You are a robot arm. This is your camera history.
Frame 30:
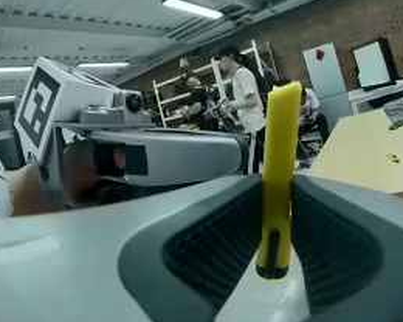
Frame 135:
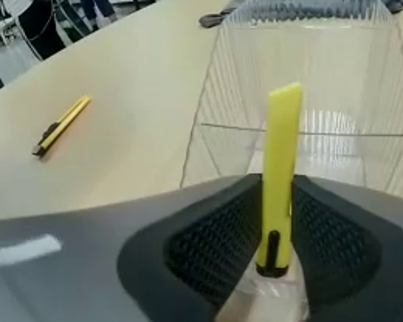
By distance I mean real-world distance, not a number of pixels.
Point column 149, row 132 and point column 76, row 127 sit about 0.1 m from each other.
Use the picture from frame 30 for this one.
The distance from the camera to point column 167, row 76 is 5.7 m.
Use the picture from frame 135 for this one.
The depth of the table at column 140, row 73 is 0.3 m.
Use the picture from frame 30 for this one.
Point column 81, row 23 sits 3.5 m from the camera.
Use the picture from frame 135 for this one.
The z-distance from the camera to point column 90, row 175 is 0.2 m.
